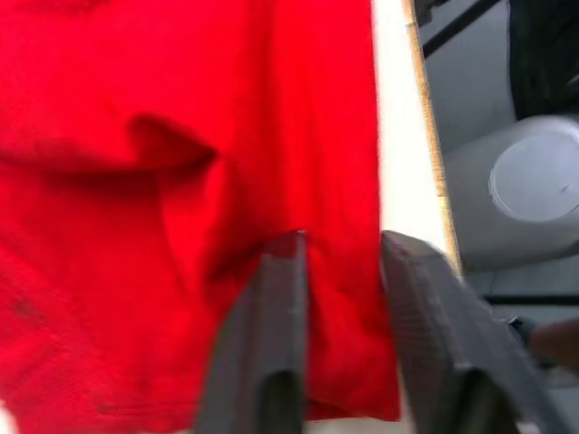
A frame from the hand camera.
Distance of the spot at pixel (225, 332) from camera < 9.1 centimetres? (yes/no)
Yes.
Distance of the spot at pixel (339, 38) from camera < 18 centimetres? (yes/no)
Yes.
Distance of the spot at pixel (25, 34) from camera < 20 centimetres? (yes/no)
Yes.
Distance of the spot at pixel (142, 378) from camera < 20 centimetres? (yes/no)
Yes.
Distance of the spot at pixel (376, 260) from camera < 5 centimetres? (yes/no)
No.
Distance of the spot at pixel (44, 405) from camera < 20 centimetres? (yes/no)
Yes.
